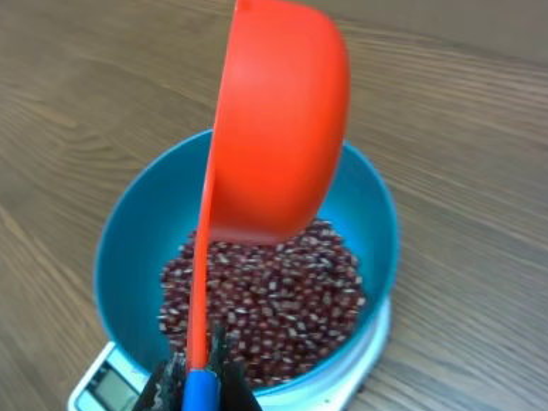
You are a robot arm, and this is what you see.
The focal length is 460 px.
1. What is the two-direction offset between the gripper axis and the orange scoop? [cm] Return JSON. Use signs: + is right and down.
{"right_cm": 1.7, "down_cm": -5.7}
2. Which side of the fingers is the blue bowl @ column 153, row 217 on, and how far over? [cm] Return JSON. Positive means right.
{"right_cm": -4.1}
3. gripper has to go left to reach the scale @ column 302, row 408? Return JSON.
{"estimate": false}
